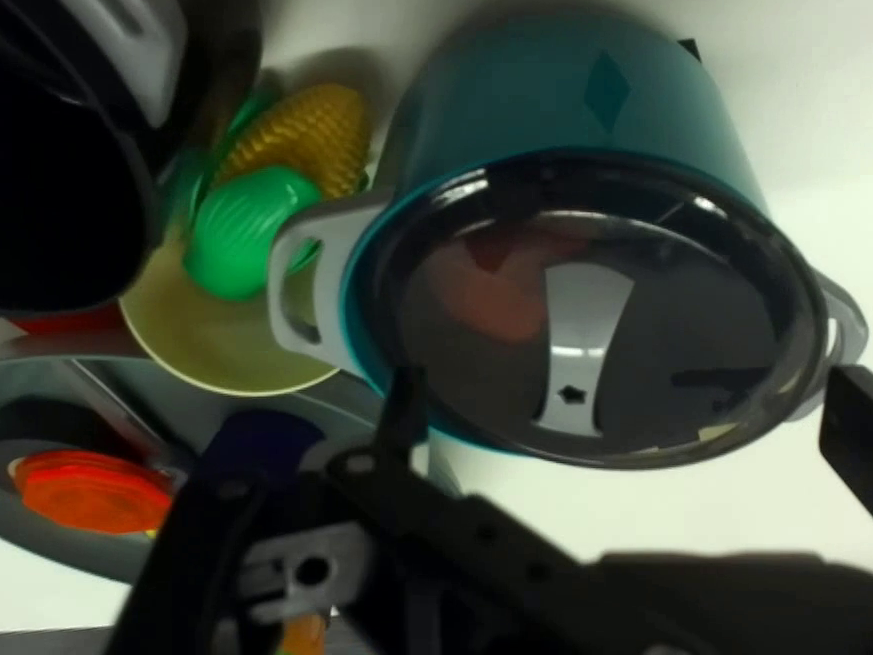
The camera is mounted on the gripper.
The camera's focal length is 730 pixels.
From the lens, the lid seen at (598,301) is about 0.161 meters away.
The lid seen at (598,301) measures 0.110 meters across.
